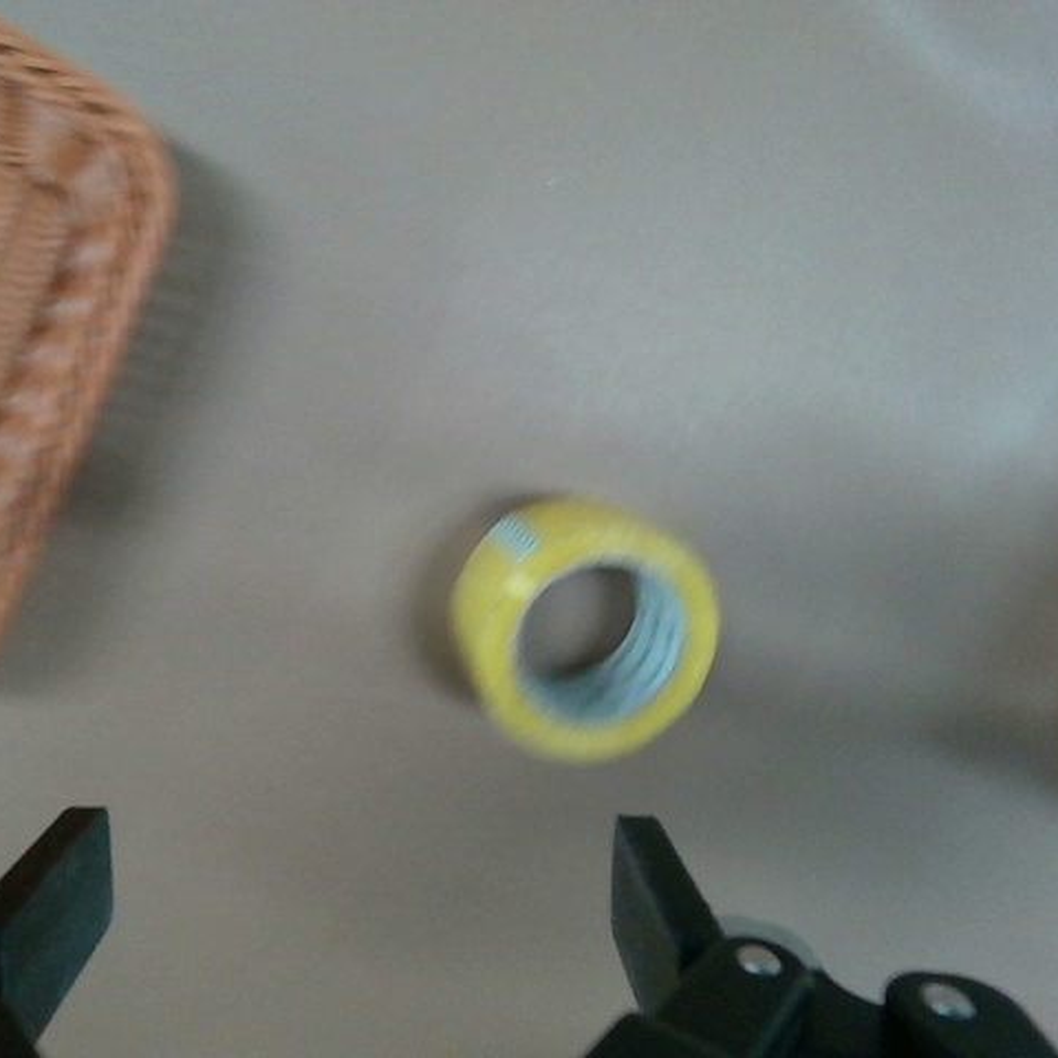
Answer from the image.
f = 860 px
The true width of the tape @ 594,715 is 116 millimeters.
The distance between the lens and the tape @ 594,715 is 383 millimeters.
